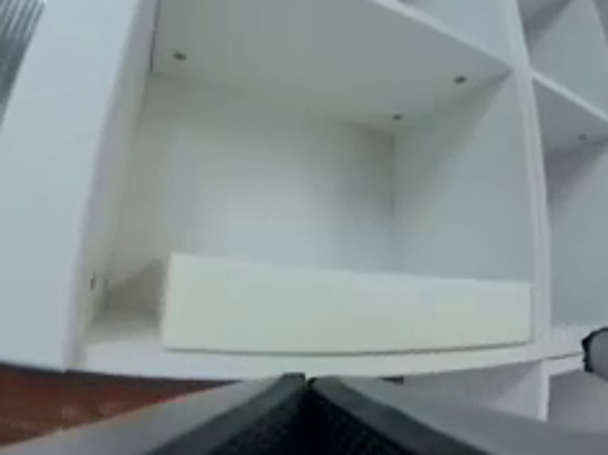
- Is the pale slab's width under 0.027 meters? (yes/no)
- No.
